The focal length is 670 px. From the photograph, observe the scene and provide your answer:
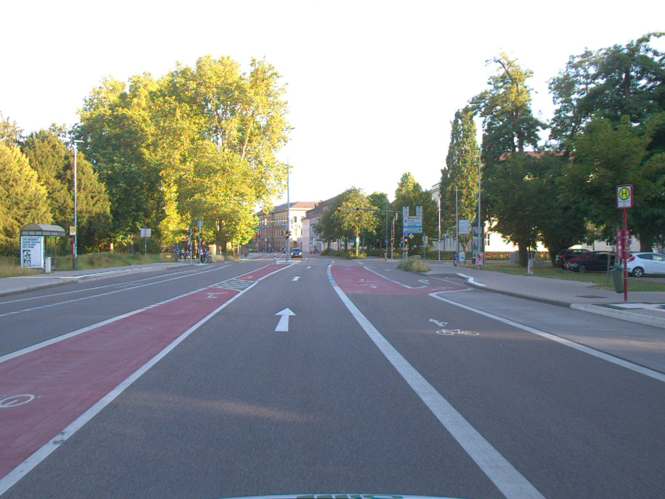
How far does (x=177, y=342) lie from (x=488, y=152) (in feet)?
169

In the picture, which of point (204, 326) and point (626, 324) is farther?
point (626, 324)

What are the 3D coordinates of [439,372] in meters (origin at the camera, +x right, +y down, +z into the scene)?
(1.33, 1.45, 8.36)

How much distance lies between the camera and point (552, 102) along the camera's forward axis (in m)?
60.8

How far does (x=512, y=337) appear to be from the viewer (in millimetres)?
11719

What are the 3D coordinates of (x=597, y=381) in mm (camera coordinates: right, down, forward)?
(3104, 1474, 7953)

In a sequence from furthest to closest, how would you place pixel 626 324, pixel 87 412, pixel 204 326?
pixel 626 324
pixel 204 326
pixel 87 412

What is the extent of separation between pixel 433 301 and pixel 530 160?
40018 millimetres

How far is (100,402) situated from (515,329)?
8.85 m

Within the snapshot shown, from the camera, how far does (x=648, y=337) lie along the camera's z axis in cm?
1203

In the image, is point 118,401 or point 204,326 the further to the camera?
point 204,326

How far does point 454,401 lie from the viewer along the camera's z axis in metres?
6.78

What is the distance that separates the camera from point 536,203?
48477 mm

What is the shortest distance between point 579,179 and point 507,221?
30.8 metres

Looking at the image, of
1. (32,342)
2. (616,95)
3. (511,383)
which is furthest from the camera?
(616,95)

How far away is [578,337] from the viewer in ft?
38.1

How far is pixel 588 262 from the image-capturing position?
50.3 meters

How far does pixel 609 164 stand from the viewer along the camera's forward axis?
25.8 metres

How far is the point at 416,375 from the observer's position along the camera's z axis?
8.06 m

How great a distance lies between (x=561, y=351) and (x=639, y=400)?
324 cm

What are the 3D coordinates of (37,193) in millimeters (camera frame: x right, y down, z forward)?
(-33046, -5977, 74295)

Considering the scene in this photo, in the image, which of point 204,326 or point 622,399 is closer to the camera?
point 622,399

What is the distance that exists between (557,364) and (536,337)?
2751 millimetres
